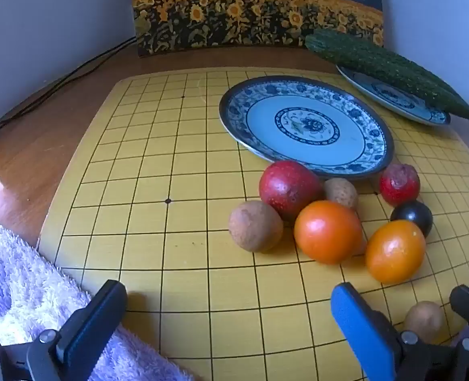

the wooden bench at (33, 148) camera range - 196 millimeters
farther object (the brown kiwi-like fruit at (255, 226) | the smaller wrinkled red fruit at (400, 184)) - The smaller wrinkled red fruit
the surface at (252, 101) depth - 216 millimeters
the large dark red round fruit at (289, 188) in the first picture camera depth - 119 millimeters
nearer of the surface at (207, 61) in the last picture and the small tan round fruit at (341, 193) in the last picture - The small tan round fruit at (341, 193) in the last picture
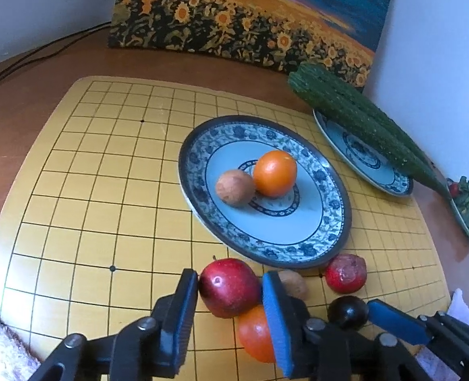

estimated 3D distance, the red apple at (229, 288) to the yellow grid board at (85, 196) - 112 millimeters
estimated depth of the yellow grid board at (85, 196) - 144 millimeters
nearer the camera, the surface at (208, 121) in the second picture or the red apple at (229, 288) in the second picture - The red apple at (229, 288) in the second picture
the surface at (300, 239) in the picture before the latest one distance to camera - 114 millimeters
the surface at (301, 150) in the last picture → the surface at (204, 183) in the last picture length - 111 millimeters
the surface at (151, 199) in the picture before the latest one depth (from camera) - 147 millimeters
